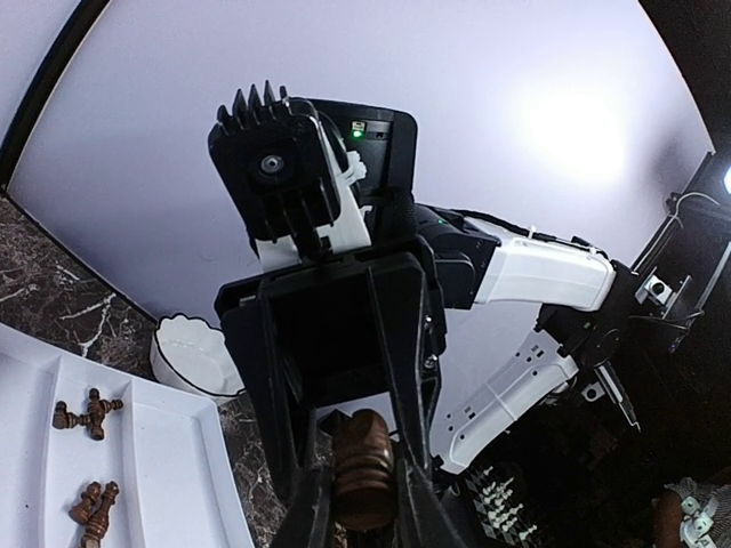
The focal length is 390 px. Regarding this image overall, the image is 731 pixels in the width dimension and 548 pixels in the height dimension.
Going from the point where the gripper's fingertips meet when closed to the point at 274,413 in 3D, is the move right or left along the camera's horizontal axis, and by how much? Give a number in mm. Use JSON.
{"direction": "left", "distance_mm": 29}

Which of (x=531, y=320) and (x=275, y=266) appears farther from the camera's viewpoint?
(x=531, y=320)

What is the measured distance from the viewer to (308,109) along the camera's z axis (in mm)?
113

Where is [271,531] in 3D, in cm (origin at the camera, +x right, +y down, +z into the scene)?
(-9.1, 27.5, 35.3)

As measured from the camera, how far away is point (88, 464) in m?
0.264

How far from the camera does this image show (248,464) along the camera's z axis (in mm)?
420

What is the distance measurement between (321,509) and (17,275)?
49.0cm

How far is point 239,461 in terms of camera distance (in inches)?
16.22

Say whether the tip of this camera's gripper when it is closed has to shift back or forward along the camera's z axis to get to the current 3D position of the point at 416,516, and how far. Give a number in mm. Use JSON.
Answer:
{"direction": "back", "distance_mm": 26}

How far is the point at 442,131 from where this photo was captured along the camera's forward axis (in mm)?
535

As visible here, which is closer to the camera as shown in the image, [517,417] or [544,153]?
[517,417]

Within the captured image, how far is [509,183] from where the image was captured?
56.9 cm

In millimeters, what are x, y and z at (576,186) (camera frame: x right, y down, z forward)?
(372, -150, 579)

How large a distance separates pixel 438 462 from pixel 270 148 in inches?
15.87

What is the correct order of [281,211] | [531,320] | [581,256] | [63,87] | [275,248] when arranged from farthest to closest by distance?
[531,320] > [63,87] > [581,256] > [275,248] > [281,211]

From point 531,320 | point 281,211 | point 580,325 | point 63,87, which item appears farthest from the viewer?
point 531,320

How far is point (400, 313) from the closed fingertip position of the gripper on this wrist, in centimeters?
6.4

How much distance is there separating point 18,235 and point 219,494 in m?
0.427

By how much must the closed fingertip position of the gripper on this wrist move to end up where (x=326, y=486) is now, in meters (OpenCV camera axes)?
(-0.010, -0.003, -0.008)

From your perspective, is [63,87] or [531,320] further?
[531,320]

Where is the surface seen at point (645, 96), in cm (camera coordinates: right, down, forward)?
(53.3, -32.9, 53.0)

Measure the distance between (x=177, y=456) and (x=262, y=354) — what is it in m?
0.304

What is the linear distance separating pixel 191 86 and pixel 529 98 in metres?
0.505

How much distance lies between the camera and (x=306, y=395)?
0.175 m

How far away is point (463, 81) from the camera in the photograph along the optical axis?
511mm

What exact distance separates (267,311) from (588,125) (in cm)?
63.7

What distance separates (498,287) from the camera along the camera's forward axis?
284mm
